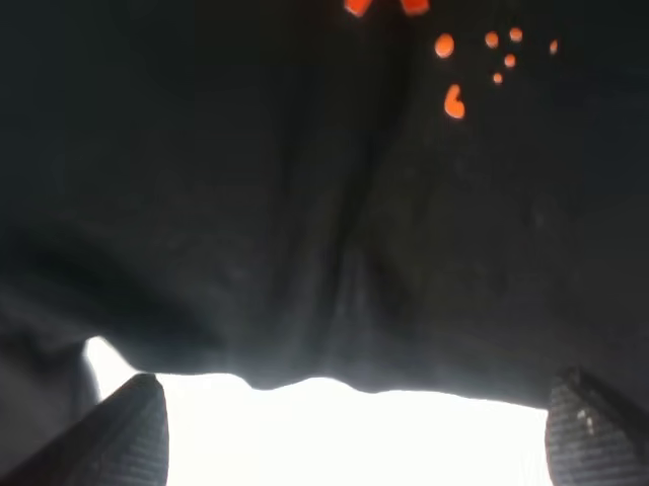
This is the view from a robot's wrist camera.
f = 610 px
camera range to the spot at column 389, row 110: 156 millimetres
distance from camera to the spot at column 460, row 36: 151 millimetres
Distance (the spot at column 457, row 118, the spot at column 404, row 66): 20 millimetres
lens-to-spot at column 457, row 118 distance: 159 millimetres
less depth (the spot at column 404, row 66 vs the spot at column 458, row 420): The spot at column 404, row 66
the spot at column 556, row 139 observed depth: 163 millimetres
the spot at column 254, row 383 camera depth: 185 millimetres
